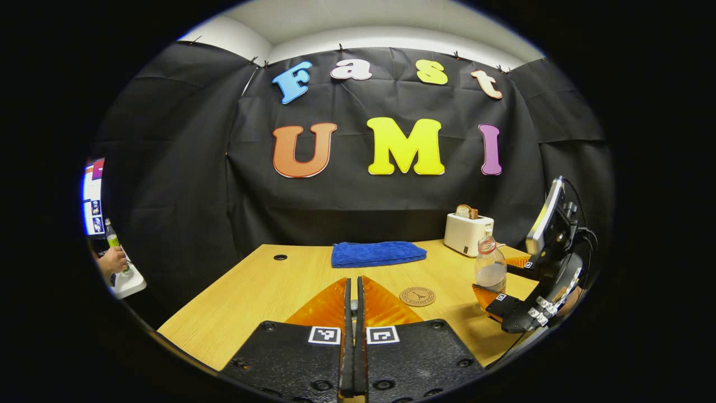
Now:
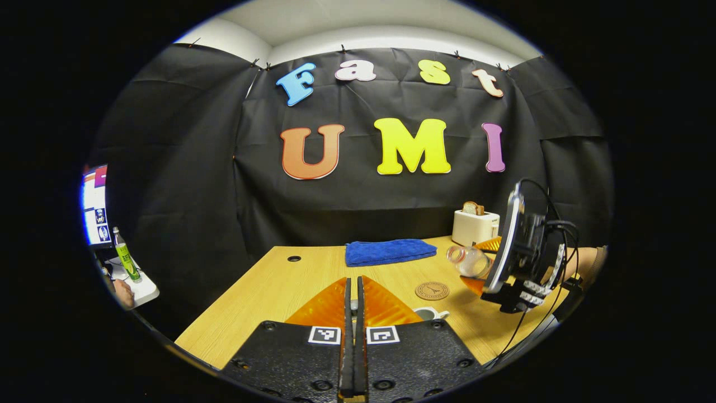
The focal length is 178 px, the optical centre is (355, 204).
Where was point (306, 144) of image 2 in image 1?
[298, 142]
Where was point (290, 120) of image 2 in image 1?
[283, 117]
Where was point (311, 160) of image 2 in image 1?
[302, 159]
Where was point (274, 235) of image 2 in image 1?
[263, 233]
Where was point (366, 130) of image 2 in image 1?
[359, 129]
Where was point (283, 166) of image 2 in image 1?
[274, 164]
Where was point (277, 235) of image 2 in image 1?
[266, 233]
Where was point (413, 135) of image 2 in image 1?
[406, 135]
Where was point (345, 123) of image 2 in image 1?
[338, 122]
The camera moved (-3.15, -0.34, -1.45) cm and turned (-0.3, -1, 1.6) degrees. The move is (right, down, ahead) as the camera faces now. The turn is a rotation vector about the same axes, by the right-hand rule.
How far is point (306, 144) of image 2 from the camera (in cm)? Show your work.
In image 1: (298, 142)
Lens distortion: too large to triangulate
Depth: about 76.8 cm
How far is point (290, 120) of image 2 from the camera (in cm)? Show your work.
In image 1: (283, 117)
Lens distortion: too large to triangulate
Depth: about 77.5 cm
